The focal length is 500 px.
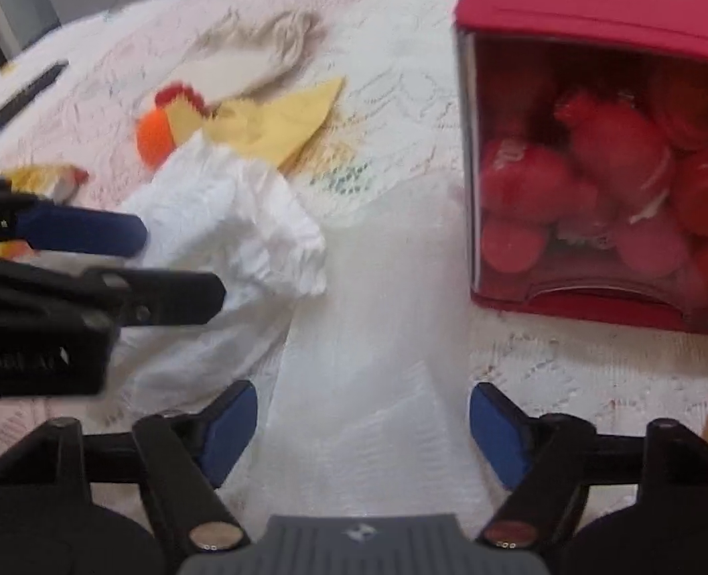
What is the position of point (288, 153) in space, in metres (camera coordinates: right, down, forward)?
(-0.035, -0.071, 0.262)

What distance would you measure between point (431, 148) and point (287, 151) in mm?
77

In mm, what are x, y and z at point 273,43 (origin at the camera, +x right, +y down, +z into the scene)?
(-63, -188, 352)

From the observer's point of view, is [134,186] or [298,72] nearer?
[134,186]

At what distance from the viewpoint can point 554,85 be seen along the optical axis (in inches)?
4.55

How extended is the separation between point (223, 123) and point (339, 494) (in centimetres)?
21.6

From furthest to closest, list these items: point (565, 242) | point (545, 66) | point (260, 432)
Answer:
1. point (260, 432)
2. point (565, 242)
3. point (545, 66)

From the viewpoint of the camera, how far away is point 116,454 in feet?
0.251

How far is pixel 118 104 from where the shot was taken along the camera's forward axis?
1.237ft

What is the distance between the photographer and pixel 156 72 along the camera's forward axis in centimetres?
40.2

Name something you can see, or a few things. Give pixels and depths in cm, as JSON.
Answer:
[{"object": "black remote", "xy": [5, 115], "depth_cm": 43.4}]

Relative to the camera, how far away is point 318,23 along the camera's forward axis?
35.6 cm

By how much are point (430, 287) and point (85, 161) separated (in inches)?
11.01

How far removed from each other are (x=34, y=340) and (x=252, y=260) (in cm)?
10.2

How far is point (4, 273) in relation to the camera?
0.106 metres

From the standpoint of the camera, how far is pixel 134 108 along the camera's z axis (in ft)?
1.194

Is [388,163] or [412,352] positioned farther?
[388,163]

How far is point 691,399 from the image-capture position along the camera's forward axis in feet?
0.492
